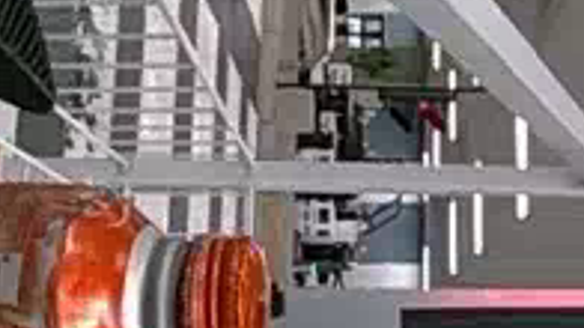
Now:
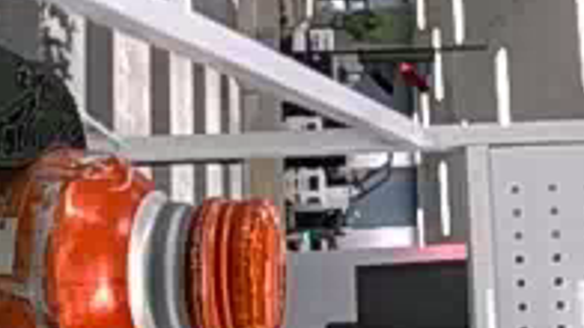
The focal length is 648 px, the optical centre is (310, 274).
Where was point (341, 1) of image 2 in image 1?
[357, 38]
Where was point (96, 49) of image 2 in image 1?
[125, 70]
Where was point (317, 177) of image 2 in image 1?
[327, 210]
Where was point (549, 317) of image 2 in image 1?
out of view
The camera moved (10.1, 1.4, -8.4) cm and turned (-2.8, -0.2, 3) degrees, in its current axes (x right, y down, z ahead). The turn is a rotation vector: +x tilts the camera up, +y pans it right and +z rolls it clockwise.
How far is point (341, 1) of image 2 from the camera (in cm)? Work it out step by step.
In image 1: (357, 38)
Lens distortion: small
Without the rotation = (357, 38) rotated by (2.8, 0.2, -3) degrees = (347, -1)
Parallax in x = 347 − 341 = 6 px, too small to triangulate
Estimated depth ≈ 785.0 cm
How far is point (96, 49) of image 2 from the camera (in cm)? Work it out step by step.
In image 1: (125, 70)
Lens distortion: small
Without the rotation = (125, 70) rotated by (2.8, 0.2, -3) degrees = (113, 45)
Parallax in x = 113 − 96 = 17 px
Pixels from centre = 113 − 310 = -197 px
Depth = (focal length × move right − pixels from centre × move ahead) ÷ parallax = (648 × 10.1 − (-197) × (-8.4)) ÷ 17 = (6544.8 − 1654.8) ÷ 17 = 4890 ÷ 17 = 287.6 cm
